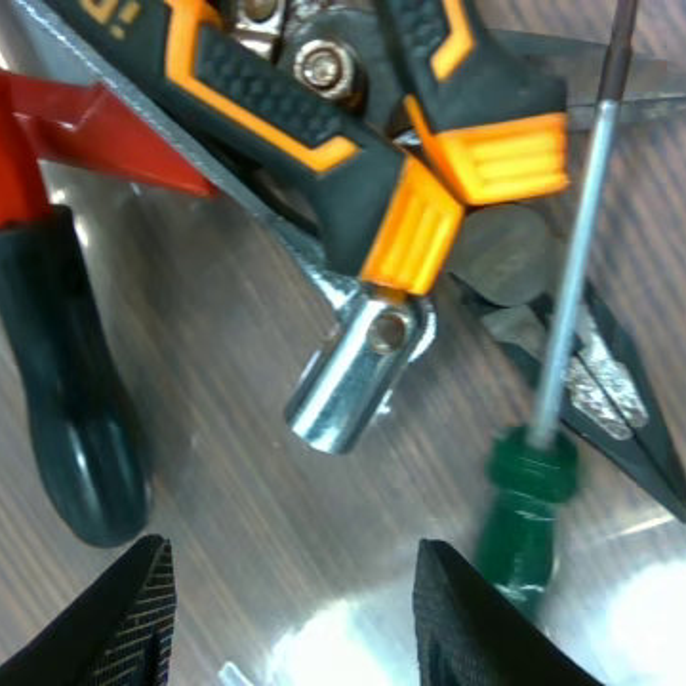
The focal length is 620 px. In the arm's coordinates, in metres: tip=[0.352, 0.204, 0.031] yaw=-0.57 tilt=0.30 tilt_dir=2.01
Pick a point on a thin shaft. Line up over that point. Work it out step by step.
Thin shaft: pixel (549, 401)
Where the gripper would land: (347, 446)
Error right in the image ≈ 0.037 m
Error up in the image ≈ 0.022 m
Image right, in the arm's axes = (cos(yaw), sin(yaw)) = (cos(-0.57), sin(-0.57)) = (0.842, -0.540)
Image up, in the arm's axes = (-sin(yaw), cos(yaw)) = (0.540, 0.842)
Move = error right × image right + error up × image up = 0.037 × (0.842, -0.540) + 0.022 × (0.540, 0.842) = (0.043, -0.001) m
Target = tip + move = (0.352, 0.204) + (0.043, -0.001) = (0.395, 0.203) m
Length of the move = √(0.043² + (-0.001)²) = 0.043 m
Lined up before the move (within 0.02 m)? 0.043 ≥ 0.02, so no
